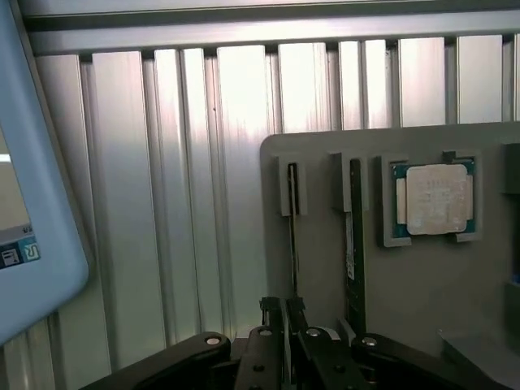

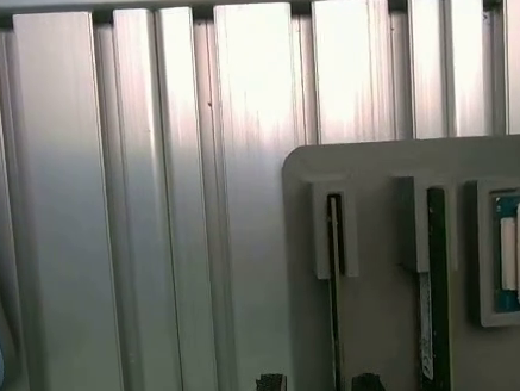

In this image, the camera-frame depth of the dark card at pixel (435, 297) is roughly 166 mm.
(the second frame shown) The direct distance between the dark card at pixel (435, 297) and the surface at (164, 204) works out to 113 mm.
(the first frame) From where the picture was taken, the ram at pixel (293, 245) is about 205 mm away.
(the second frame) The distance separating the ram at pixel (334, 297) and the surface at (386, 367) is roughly 41 mm.
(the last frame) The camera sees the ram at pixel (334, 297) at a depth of 175 mm.
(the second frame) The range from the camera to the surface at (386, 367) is 187 mm.
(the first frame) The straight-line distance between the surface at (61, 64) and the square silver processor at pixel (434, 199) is 250 mm.
